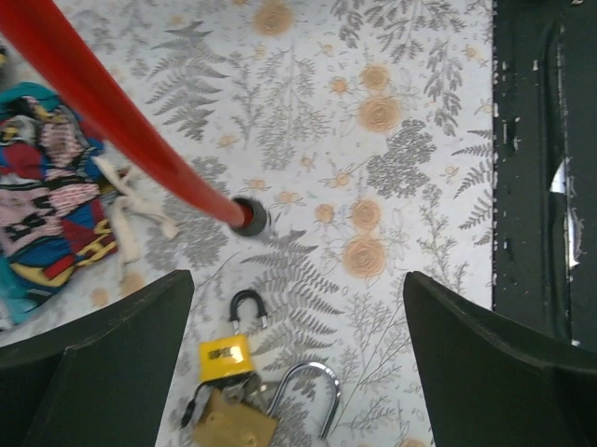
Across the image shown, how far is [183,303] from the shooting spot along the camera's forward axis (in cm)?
13.6

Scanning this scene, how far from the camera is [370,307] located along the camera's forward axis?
365 millimetres

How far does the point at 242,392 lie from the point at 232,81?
0.32 meters

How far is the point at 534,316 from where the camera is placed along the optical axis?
13.22 inches

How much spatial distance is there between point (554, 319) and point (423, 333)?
27.6 centimetres

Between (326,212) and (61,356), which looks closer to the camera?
(61,356)

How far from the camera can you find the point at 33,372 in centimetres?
6.2

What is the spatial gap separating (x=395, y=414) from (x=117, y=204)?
34.2 centimetres

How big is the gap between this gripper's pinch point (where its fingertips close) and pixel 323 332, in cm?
23.4

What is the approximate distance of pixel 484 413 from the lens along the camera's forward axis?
3.23 inches

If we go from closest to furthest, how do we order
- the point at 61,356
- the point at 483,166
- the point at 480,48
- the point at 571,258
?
the point at 61,356 < the point at 571,258 < the point at 483,166 < the point at 480,48

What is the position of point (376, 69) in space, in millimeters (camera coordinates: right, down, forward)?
(81, -161, 418)

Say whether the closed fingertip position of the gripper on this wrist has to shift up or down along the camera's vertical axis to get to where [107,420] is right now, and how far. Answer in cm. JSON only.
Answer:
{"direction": "down", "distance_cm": 2.2}

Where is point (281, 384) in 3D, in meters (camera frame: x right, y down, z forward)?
(-0.015, 0.143, 0.355)

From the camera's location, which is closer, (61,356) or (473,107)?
(61,356)

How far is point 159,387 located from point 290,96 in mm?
366

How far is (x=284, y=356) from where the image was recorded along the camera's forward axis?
1.212 feet

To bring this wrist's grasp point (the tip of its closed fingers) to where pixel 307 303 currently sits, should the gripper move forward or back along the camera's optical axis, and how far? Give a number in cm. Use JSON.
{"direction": "forward", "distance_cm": 22.8}

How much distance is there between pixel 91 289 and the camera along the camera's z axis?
0.42 m

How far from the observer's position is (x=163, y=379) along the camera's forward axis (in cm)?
12.0

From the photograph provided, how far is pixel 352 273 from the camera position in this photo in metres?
0.38

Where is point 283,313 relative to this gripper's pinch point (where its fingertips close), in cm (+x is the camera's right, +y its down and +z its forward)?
(-1.4, 6.5, 23.0)

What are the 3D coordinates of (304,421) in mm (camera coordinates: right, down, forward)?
(5, 177, 353)

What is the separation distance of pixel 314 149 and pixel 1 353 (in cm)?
35.6

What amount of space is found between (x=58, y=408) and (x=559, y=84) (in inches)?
17.87

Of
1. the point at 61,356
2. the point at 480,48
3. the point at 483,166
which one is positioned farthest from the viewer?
the point at 480,48
